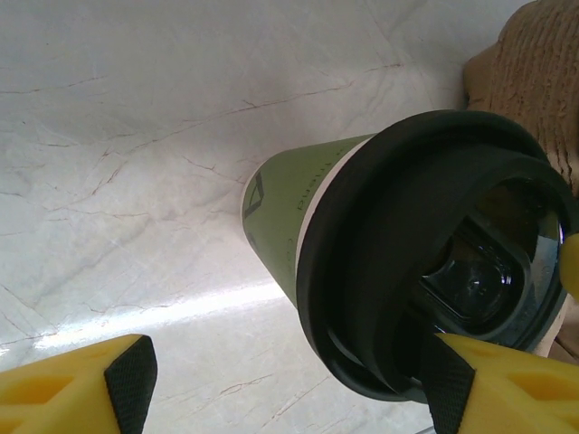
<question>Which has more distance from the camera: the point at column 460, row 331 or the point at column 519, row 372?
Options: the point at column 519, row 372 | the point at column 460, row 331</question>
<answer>the point at column 460, row 331</answer>
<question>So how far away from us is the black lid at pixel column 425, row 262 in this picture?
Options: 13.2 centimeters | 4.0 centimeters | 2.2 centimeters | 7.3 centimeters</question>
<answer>7.3 centimeters</answer>
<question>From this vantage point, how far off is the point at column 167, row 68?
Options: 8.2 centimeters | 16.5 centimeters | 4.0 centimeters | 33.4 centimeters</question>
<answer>16.5 centimeters</answer>
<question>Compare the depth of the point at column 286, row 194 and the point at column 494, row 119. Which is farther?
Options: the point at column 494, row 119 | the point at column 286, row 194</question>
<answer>the point at column 286, row 194</answer>
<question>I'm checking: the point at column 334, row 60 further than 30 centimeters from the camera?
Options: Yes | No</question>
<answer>No</answer>
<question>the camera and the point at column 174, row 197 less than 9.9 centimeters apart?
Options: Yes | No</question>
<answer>No</answer>
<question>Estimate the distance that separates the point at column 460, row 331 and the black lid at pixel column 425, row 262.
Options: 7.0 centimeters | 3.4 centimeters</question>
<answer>3.4 centimeters</answer>
